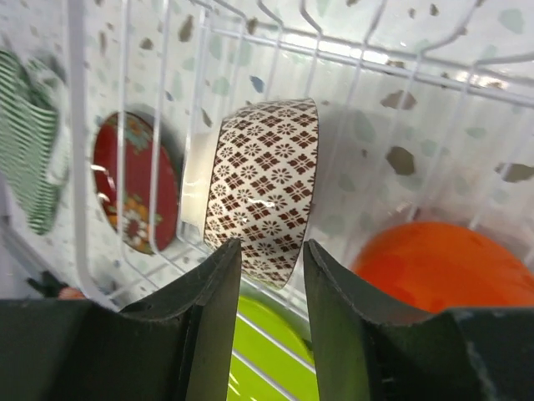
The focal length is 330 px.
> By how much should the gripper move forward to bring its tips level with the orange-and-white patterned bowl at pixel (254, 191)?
1.5 cm
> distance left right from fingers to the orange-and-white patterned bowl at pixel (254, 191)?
0.7 cm to the left
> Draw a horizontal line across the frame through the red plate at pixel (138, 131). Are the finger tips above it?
no
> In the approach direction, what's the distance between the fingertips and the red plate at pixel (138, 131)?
19.9 cm
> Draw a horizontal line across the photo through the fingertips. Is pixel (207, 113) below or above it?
above
